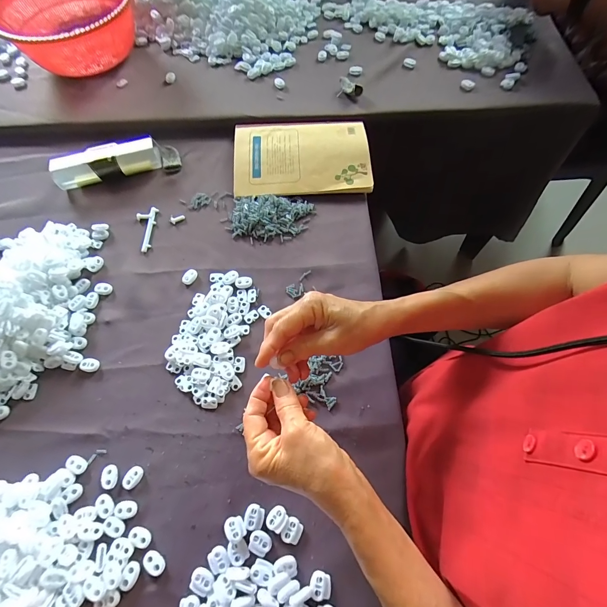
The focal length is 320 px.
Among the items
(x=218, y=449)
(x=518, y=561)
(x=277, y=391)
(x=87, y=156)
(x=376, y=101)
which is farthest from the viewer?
(x=376, y=101)

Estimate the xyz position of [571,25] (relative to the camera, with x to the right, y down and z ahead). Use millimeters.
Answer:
(528, -546, 636)

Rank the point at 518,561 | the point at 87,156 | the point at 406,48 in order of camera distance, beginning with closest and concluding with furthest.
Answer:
the point at 518,561 < the point at 87,156 < the point at 406,48

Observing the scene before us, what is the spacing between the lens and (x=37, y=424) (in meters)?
0.37

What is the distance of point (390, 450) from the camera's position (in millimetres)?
349

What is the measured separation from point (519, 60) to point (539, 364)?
621 millimetres

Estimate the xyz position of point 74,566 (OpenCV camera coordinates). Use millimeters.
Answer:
(-219, 251, 309)

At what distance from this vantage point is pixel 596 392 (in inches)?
8.24

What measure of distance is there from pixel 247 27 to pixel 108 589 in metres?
0.85

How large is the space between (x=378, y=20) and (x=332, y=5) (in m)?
0.11

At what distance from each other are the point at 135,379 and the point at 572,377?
426 millimetres

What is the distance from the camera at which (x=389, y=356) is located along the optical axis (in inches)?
15.37

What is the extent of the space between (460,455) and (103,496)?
1.180 ft

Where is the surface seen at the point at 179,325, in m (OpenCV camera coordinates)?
(-0.158, 0.028, 0.412)

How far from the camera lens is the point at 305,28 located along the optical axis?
64.4cm

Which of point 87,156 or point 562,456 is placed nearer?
point 562,456

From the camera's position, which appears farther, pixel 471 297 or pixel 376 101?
pixel 376 101

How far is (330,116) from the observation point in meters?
0.54

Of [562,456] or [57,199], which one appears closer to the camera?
[562,456]

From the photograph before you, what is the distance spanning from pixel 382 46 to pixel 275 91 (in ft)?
0.80

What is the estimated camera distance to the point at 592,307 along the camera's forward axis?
251 mm

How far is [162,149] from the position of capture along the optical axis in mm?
528

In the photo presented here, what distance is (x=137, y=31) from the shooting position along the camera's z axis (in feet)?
2.11
